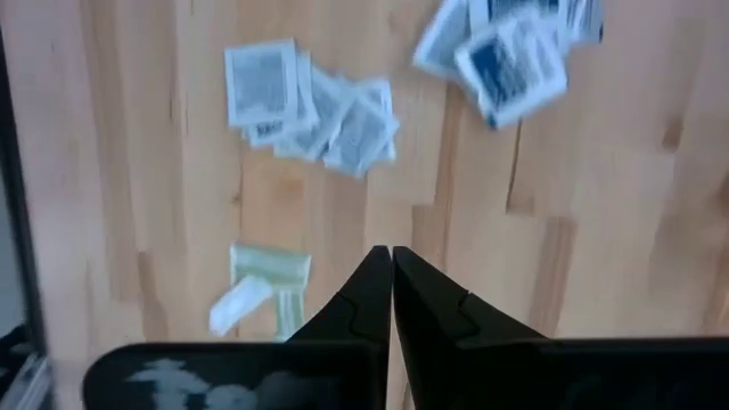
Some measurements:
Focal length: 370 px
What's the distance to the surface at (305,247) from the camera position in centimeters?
About 26.0 cm
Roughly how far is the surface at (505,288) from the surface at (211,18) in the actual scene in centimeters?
About 25.7 cm
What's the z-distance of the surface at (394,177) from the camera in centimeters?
About 23.8 cm
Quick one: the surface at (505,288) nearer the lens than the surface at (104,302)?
Yes
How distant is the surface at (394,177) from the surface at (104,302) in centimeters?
About 26.0 cm
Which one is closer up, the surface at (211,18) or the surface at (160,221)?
The surface at (211,18)
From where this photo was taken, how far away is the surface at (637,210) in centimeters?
About 21.7 cm
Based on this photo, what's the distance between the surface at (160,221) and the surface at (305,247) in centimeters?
About 11.4 cm
